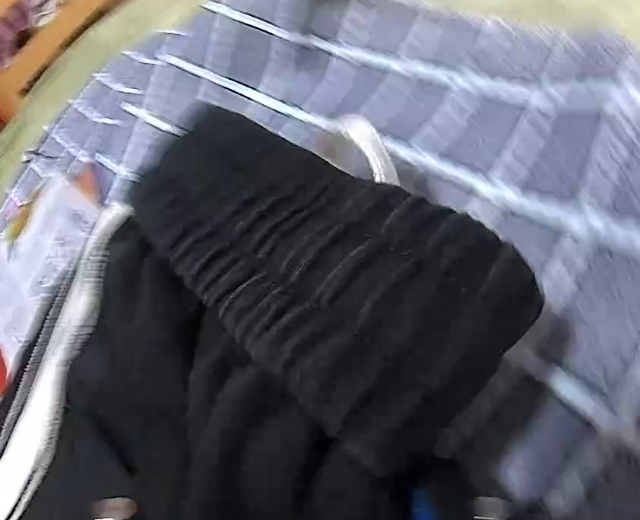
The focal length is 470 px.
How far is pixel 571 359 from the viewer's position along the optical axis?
103 mm

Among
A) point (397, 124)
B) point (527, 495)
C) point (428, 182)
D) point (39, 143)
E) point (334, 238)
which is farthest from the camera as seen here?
point (39, 143)

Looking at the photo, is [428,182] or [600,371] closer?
[600,371]

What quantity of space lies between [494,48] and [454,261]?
12.1cm

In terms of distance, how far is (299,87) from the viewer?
0.24 m

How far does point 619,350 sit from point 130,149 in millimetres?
296

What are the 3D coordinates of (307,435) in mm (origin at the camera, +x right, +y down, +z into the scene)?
(-3, 39, 99)

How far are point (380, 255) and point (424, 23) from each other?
0.469ft

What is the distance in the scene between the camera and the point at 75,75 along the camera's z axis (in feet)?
2.18

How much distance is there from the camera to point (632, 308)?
9.9 cm

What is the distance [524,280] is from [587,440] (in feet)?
0.14

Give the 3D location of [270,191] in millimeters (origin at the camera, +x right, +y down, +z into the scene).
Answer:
(-14, -20, 134)

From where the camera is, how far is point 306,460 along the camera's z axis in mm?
97

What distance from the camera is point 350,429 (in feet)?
0.30

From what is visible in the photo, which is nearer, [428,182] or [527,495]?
[527,495]

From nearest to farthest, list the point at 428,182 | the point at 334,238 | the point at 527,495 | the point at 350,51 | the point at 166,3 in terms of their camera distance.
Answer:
the point at 527,495, the point at 334,238, the point at 428,182, the point at 350,51, the point at 166,3

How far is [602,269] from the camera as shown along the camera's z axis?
11.0 centimetres

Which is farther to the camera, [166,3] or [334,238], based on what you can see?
[166,3]

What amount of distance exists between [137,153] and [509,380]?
0.27 meters

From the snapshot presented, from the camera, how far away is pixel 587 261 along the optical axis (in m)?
0.11

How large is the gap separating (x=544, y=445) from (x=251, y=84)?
0.757 feet

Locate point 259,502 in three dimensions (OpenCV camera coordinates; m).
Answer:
(-0.013, 0.053, 0.093)

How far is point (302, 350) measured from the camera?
103 mm
